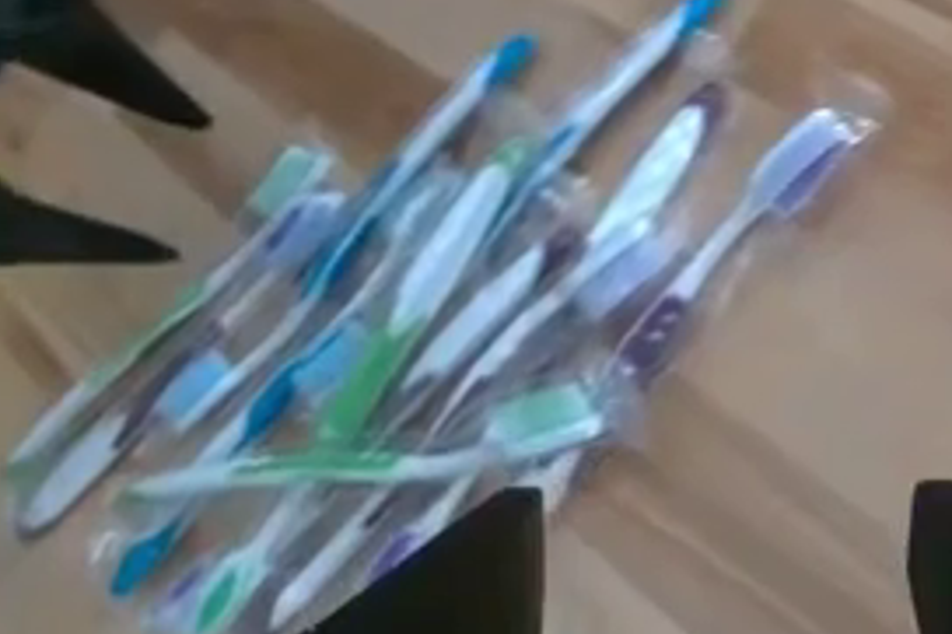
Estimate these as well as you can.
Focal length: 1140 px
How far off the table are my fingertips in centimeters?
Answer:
17.4
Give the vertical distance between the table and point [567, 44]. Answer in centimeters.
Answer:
0.0
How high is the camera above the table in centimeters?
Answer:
27.7
